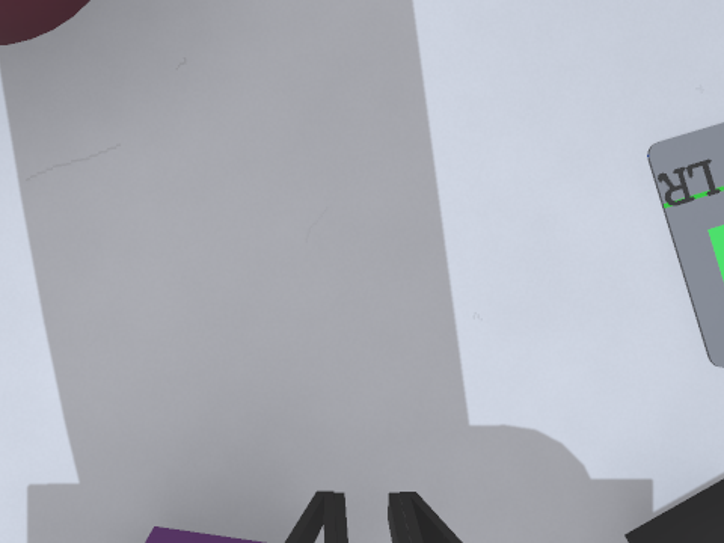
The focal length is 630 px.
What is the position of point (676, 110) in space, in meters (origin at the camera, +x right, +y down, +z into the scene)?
(0.072, -0.037, 0.151)

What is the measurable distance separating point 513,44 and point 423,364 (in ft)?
0.25

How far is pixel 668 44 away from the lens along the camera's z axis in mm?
151

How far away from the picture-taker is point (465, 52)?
14.6 centimetres

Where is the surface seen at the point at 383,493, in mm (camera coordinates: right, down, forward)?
(5, 50, 142)

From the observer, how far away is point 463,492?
5.68 inches

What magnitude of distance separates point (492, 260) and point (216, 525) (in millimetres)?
86

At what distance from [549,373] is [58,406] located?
0.11m

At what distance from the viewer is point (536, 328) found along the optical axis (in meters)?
0.15

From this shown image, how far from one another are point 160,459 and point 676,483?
0.12 m

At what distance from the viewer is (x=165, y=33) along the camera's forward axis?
13.9 centimetres

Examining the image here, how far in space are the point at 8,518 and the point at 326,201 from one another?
0.10 m

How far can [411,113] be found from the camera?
144 mm

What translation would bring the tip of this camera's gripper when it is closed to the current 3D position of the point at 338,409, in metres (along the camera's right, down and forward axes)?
(-0.006, -0.017, 0.012)

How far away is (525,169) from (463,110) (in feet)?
0.06

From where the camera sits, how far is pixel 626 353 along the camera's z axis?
14.9 cm

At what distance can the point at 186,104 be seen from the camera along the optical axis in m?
0.14

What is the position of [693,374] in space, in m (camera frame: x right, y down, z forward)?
(0.076, 0.024, 0.150)

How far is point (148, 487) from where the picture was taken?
13.7 cm
